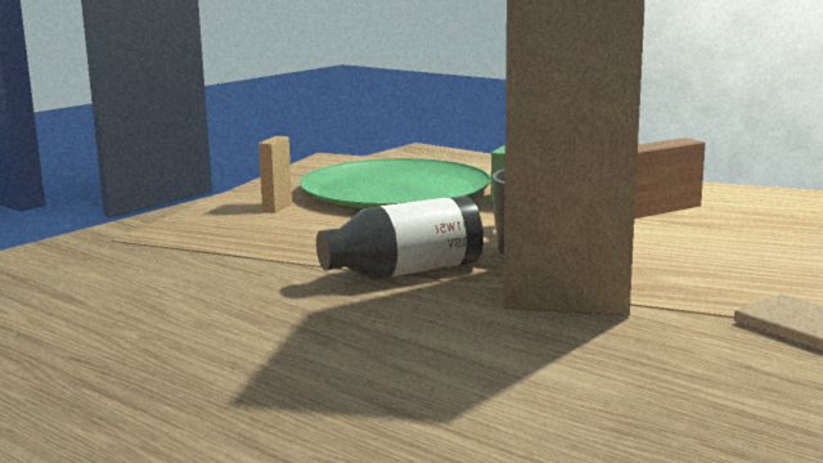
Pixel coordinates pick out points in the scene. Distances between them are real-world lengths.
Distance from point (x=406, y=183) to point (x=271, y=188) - 15.8 cm
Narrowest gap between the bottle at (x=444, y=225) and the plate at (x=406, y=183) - 11.3 cm
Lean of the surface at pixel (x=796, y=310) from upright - 90 degrees
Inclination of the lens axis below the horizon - 16 degrees
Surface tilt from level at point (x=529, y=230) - 90 degrees
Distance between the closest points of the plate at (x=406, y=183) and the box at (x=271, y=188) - 1.2 cm
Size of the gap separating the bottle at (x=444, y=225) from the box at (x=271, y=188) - 18.5 cm
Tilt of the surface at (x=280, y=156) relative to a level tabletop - 90 degrees
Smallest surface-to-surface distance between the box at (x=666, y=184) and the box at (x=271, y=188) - 30.0 cm
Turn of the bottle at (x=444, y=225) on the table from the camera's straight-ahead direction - 66 degrees
